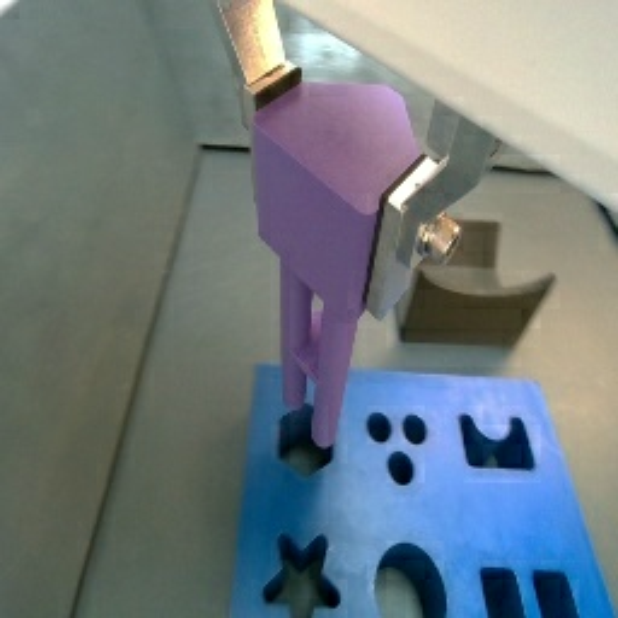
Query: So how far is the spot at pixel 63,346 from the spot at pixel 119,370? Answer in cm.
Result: 5.1 cm
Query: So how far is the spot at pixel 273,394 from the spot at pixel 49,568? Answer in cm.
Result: 17.1 cm
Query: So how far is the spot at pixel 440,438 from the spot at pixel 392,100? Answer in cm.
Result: 19.4 cm
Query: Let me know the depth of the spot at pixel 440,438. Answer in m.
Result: 0.274 m
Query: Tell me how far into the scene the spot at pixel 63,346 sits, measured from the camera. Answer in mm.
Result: 287 mm
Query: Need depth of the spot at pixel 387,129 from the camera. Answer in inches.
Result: 5.5 in
